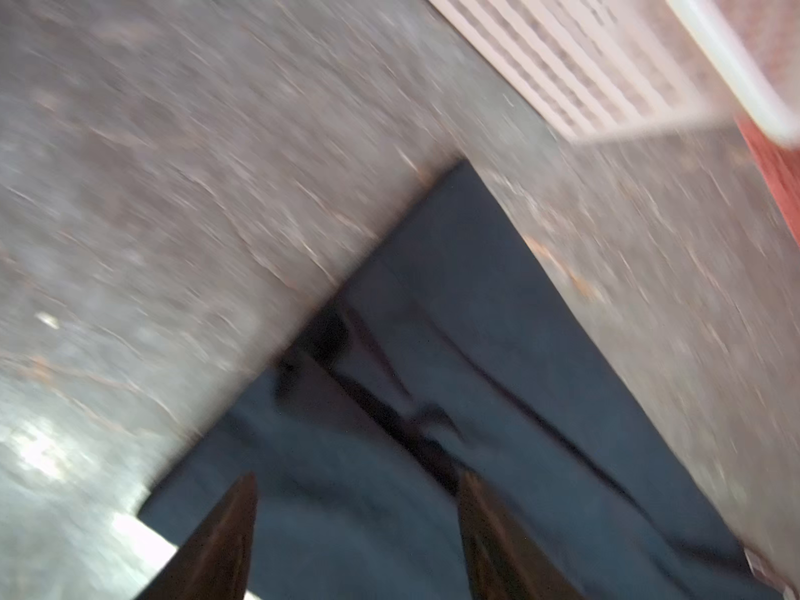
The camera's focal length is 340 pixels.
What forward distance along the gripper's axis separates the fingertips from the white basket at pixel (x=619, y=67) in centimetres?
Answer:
13.3 centimetres
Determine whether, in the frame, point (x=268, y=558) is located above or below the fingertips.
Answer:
below
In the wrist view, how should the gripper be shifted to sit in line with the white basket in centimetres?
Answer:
right 13.2 centimetres and up 10.8 centimetres
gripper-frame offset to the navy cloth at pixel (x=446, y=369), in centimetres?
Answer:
right 5.6 centimetres, down 4.2 centimetres and forward 10.4 centimetres
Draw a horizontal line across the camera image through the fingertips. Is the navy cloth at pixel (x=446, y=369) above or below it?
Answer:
above
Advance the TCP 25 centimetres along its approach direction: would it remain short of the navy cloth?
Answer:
no
